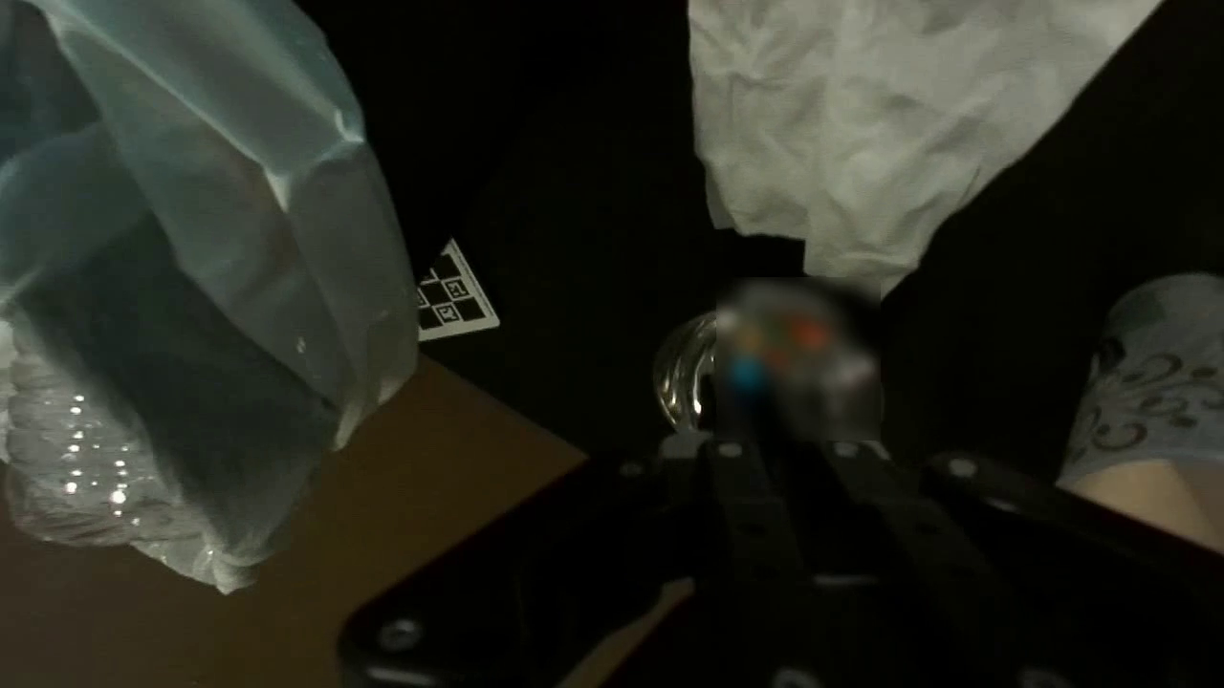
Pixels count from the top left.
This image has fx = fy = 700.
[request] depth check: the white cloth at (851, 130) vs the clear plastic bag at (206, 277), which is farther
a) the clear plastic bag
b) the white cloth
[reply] b
